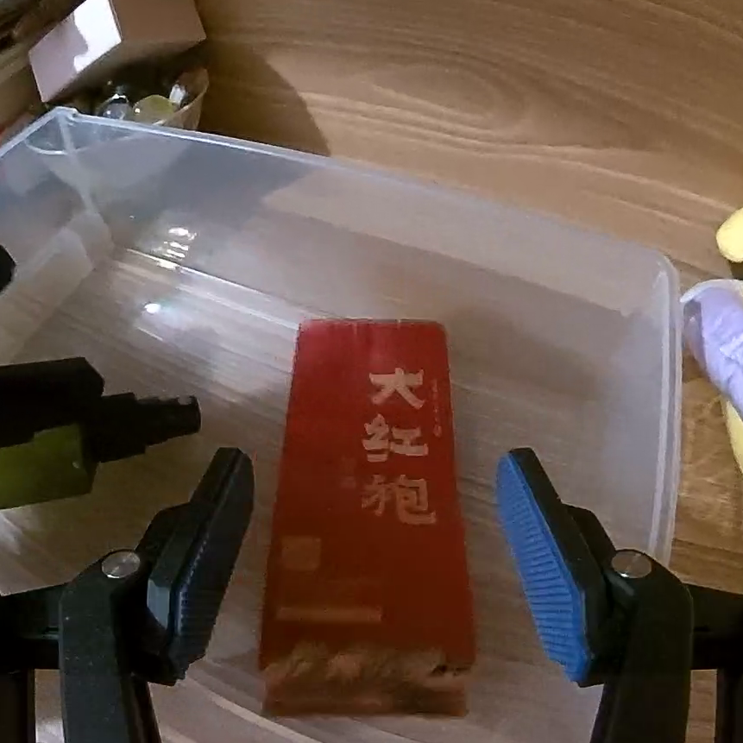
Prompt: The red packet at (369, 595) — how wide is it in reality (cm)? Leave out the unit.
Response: 5.4

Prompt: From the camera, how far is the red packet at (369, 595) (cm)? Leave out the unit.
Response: 12.5

